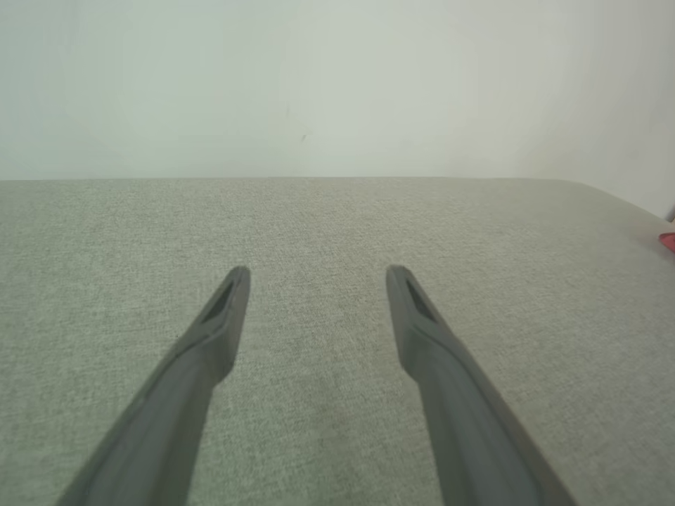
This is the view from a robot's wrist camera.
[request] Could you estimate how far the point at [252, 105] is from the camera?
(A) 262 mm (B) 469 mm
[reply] B
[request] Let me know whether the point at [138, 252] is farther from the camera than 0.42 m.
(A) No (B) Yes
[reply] A
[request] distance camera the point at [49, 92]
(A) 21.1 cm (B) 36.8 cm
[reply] B
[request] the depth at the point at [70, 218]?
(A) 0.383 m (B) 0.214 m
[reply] B
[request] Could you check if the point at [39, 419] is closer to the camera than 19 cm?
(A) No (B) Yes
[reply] B
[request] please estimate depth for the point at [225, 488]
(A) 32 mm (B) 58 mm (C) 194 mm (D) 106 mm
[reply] D
